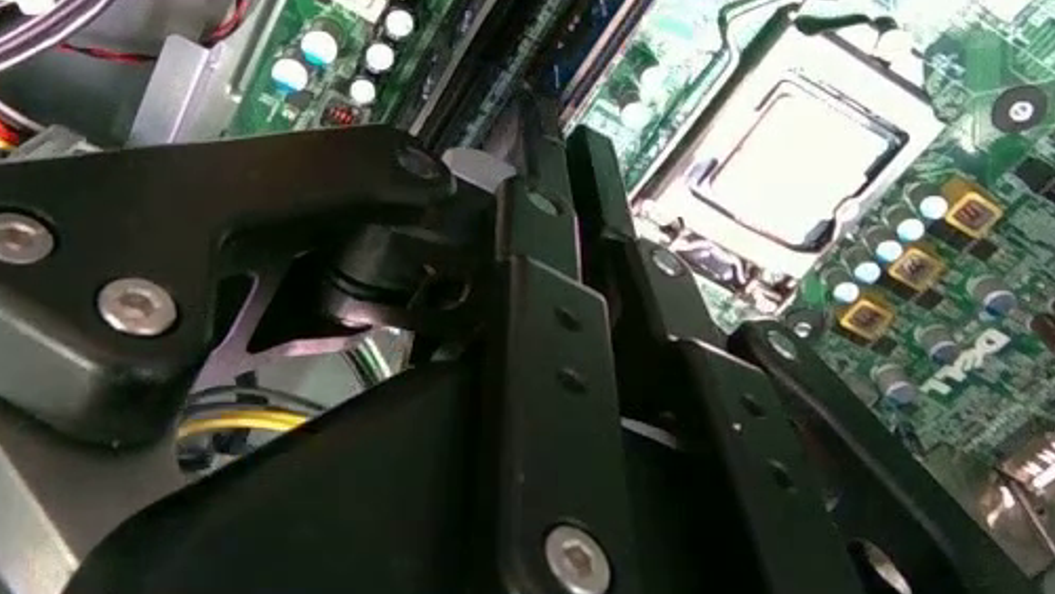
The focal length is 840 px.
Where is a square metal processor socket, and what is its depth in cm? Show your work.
Pixel: (815, 127)
Edges: (718, 249), (870, 57)
Span in pixels = sqrt((870 - 718)^2 + (249 - 57)^2) = 245 px
Actual span ≈ 5.6 cm
Distance from the camera = focal length * actual span / span in pixels = 840 * 5.6 / 245 = 19.2 cm
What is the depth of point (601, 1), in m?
0.172
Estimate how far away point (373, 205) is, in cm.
10.4
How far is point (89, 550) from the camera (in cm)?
6.2
